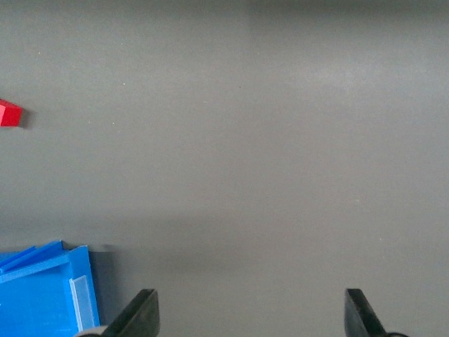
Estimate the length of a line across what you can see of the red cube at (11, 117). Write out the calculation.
True size ~ 3.9 cm
Edges: (11, 103), (11, 126)
Apparent size = 126 - 103 = 23 px
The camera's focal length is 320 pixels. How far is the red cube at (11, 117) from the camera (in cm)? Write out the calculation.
Distance = focal length * true size / apparent size = 320 * 3.9 / 23 = 54.3 cm
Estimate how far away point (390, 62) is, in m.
0.528
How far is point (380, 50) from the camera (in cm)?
52.5
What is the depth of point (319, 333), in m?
0.630
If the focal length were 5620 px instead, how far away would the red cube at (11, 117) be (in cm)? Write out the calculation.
Distance = focal length * true size / apparent size = 5620 * 3.9 / 23 = 953.0 cm
